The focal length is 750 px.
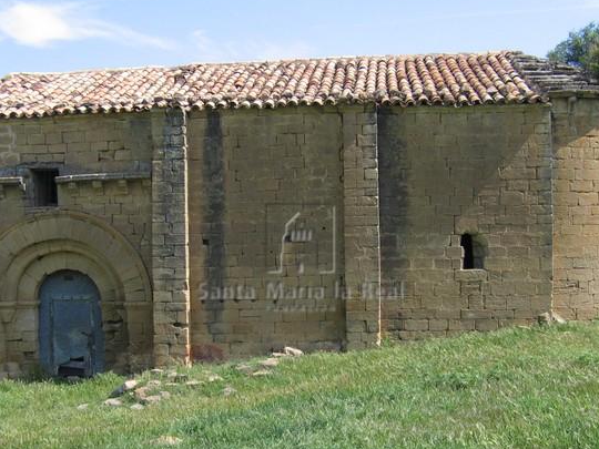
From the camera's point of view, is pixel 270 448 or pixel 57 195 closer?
pixel 270 448

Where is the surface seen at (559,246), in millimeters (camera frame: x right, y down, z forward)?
(4548, 390, 13037)

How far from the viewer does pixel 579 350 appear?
971cm

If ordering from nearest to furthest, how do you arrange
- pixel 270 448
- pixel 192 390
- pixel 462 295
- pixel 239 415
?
pixel 270 448
pixel 239 415
pixel 192 390
pixel 462 295

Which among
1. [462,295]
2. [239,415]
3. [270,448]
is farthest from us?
[462,295]

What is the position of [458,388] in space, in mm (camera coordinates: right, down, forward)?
(1810, 1866, 8397)

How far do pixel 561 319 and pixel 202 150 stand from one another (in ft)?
22.9

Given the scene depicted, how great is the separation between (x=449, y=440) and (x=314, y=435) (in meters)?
1.29

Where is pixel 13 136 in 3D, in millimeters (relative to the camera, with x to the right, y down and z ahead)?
(-5359, -1639, 14111)

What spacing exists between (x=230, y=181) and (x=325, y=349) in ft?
11.4

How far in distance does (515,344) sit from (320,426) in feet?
17.0

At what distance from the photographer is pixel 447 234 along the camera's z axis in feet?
42.9

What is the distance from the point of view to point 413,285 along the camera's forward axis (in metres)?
13.1

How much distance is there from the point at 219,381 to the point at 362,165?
452cm

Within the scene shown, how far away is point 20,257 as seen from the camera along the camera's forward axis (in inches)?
552

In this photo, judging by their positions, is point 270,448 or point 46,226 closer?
point 270,448

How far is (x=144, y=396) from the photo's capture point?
10717 millimetres

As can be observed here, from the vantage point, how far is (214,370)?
39.3 feet

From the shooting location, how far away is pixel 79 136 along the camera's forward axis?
1395cm

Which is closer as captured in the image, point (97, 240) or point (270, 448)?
point (270, 448)

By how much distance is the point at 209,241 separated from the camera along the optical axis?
13.4 metres

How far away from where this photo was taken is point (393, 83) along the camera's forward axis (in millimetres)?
13891

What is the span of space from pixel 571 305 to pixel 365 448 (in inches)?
318
